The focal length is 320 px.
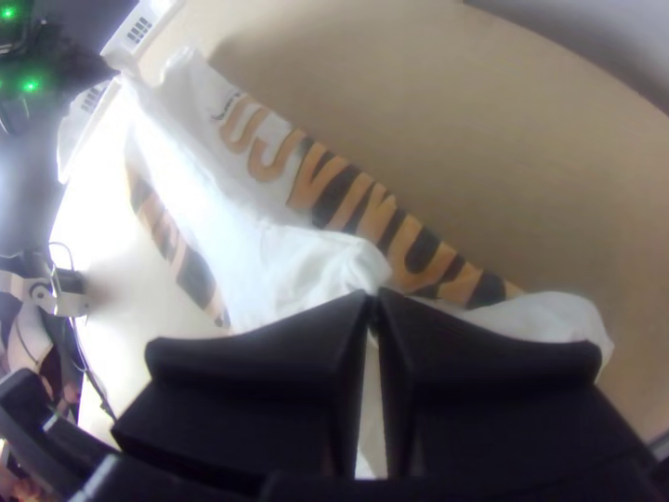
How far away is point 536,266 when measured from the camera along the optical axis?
0.695 ft

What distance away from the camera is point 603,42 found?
0.739 ft

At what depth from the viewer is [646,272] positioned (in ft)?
0.560

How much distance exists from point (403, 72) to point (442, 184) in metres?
0.123

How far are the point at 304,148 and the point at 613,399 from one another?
1.212ft

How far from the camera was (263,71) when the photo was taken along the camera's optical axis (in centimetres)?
33.5

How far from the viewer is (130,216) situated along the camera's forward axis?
39.6 centimetres

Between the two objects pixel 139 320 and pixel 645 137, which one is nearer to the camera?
pixel 645 137

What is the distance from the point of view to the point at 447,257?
222 millimetres

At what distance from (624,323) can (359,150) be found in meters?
0.283

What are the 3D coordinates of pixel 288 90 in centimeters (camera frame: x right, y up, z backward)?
(-5.5, 17.3, -31.6)

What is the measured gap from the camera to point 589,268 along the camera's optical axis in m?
0.194

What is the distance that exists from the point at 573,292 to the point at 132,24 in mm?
1199

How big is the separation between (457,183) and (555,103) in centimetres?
12.6

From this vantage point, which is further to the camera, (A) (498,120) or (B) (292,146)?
(B) (292,146)

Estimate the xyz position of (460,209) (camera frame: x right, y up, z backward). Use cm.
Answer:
(10.0, 3.2, -23.9)

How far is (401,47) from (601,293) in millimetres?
301

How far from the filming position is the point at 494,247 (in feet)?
0.742

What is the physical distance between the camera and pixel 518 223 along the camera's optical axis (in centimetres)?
22.1

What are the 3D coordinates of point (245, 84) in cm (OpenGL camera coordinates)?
(-11.5, 19.9, -34.2)

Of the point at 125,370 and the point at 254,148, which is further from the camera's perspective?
the point at 125,370
